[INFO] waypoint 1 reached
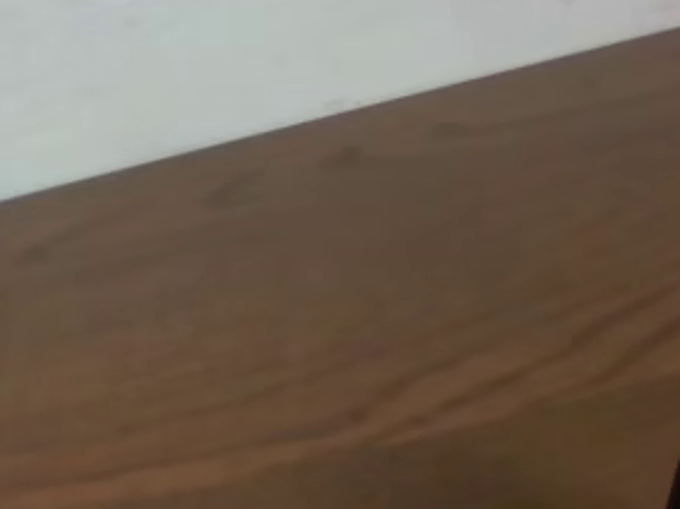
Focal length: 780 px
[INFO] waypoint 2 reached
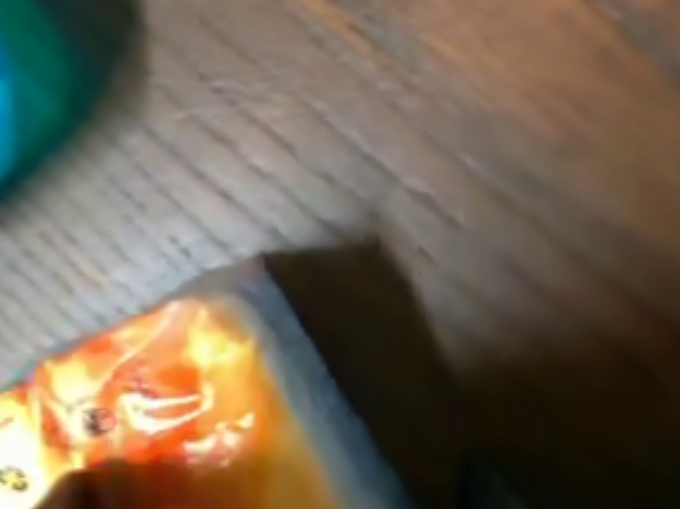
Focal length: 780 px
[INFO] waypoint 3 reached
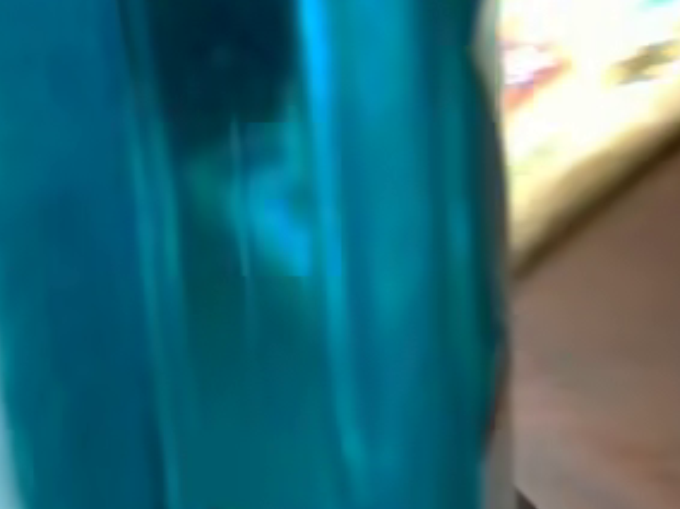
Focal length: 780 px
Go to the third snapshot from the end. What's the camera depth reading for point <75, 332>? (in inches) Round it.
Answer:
17 inches
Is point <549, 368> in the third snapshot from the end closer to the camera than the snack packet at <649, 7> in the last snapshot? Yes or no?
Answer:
No
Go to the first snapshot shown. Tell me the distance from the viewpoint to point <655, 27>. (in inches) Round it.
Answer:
24 inches
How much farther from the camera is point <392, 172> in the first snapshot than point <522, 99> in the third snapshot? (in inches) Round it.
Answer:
9 inches
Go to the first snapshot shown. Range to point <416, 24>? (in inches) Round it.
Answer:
23 inches
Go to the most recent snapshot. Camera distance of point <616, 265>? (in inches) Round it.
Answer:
11 inches
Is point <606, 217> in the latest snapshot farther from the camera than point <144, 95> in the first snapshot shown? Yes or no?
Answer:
No
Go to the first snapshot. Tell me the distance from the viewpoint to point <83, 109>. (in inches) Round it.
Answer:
22 inches
